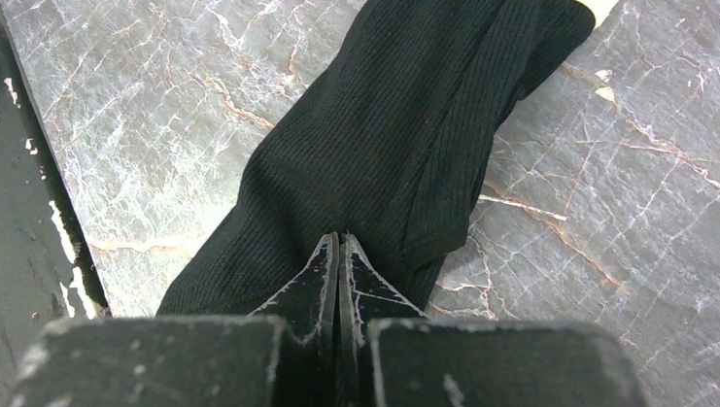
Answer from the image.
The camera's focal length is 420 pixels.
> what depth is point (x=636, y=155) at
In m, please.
approx. 0.150 metres
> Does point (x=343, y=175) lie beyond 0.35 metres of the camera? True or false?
false
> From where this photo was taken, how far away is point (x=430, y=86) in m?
approx. 0.155 metres
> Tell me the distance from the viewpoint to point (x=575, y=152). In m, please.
approx. 0.153 metres
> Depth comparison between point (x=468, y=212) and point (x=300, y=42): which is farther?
point (x=300, y=42)
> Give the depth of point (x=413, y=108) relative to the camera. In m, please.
approx. 0.154 metres
